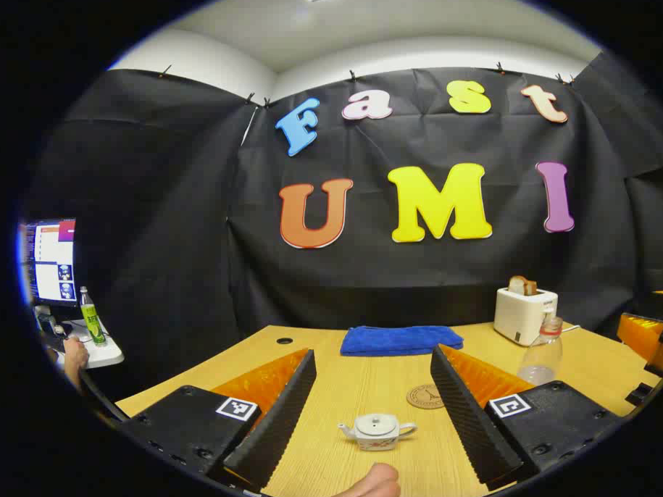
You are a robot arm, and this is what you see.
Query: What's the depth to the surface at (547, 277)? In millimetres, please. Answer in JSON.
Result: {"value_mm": 506}
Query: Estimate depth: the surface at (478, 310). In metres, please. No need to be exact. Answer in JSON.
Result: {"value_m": 0.60}
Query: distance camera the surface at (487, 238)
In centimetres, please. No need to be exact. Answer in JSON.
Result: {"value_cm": 60}
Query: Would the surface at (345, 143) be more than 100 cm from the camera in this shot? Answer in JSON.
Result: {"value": false}
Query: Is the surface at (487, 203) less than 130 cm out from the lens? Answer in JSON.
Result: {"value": true}
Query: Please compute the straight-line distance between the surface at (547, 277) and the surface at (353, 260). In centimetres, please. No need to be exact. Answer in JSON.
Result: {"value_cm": 67}
